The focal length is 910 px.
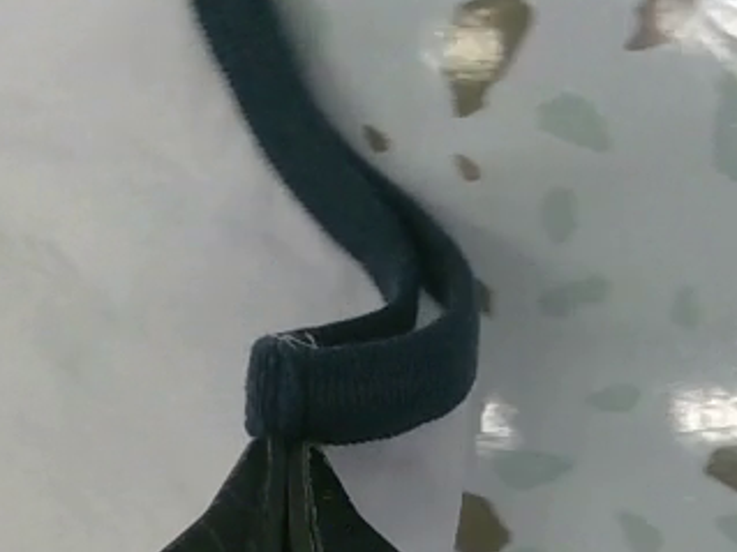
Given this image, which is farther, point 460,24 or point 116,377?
point 116,377

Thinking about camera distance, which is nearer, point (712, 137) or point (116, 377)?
point (712, 137)

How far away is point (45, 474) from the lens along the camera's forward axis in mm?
224

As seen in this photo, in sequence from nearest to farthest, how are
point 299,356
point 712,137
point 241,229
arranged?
1. point 299,356
2. point 712,137
3. point 241,229

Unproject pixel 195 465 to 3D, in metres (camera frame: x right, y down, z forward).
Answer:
(-0.042, 0.046, 0.215)

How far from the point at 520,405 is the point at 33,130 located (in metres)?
0.125

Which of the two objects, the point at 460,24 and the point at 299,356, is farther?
the point at 460,24

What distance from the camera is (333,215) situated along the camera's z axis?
192mm

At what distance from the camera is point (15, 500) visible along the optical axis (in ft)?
0.748

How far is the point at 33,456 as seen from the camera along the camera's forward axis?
0.224m

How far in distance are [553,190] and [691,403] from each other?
5.2 cm

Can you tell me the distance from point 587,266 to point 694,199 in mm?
23

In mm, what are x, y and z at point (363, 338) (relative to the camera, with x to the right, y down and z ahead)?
(-1, 12, 166)

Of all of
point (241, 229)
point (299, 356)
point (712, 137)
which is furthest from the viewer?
point (241, 229)

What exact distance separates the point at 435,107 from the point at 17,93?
3.72 inches

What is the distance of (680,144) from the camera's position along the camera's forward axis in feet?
0.589

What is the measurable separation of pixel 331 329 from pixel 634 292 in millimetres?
65

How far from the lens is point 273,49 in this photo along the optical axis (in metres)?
0.188

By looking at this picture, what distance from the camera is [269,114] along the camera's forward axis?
0.626 ft

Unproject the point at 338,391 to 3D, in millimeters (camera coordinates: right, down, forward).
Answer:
(-5, 19, 147)

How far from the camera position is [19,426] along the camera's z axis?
22.3 cm

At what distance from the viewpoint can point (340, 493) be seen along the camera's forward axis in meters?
0.116

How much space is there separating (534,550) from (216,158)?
0.368 feet
